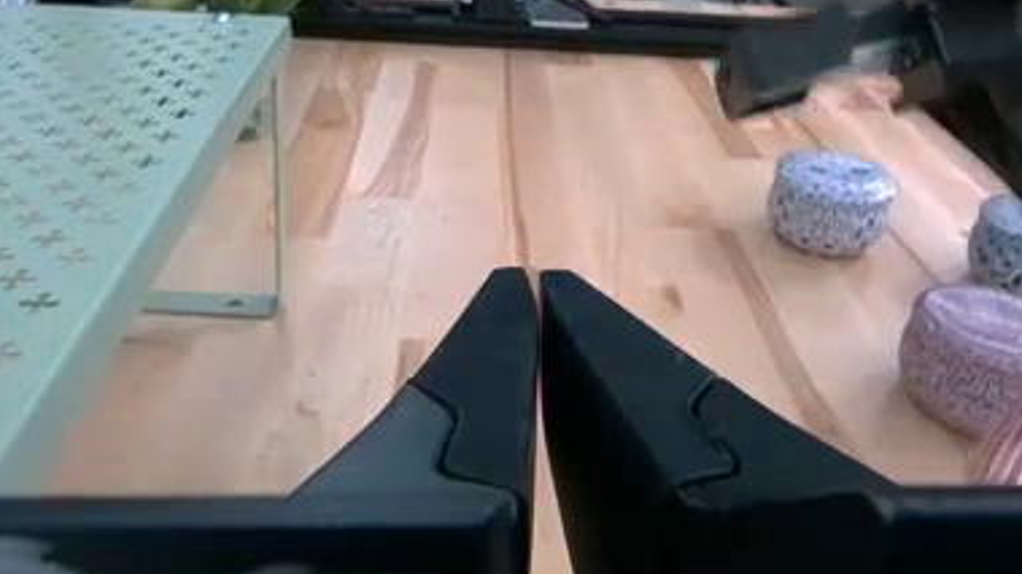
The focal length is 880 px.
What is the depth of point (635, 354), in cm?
8.1
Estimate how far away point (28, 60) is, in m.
0.29
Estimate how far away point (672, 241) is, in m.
0.47
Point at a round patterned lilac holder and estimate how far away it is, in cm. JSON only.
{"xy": [985, 338], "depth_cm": 33.6}
